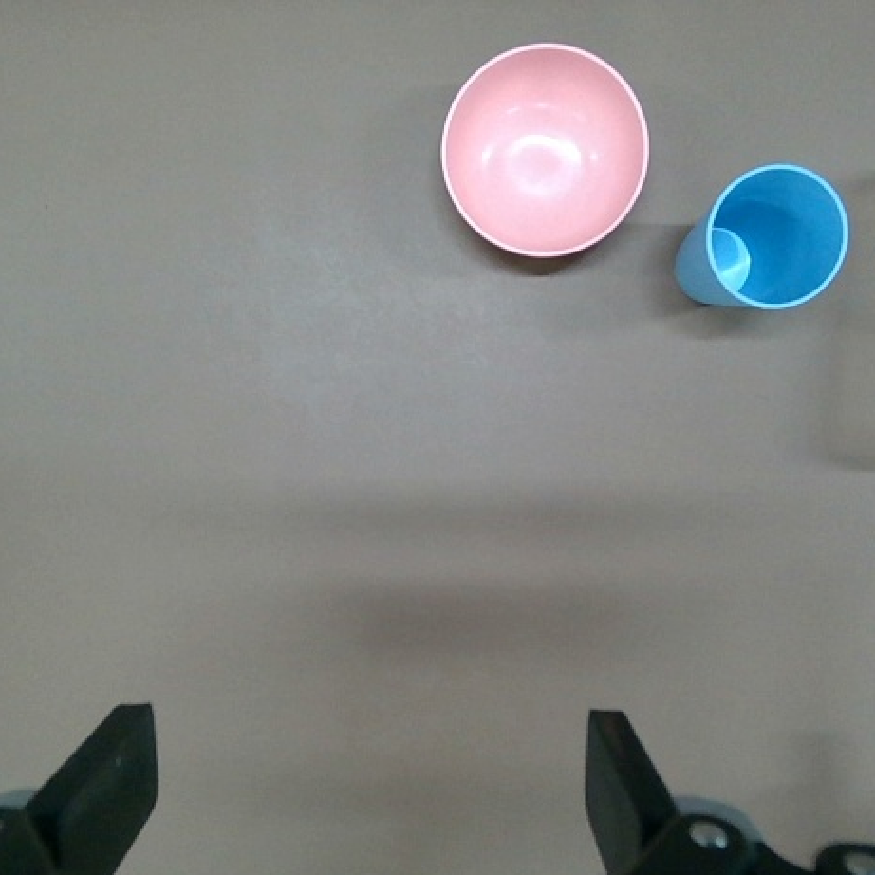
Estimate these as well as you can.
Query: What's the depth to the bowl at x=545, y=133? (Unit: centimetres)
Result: 51.8 centimetres
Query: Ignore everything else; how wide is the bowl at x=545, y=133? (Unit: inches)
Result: 5.4 inches
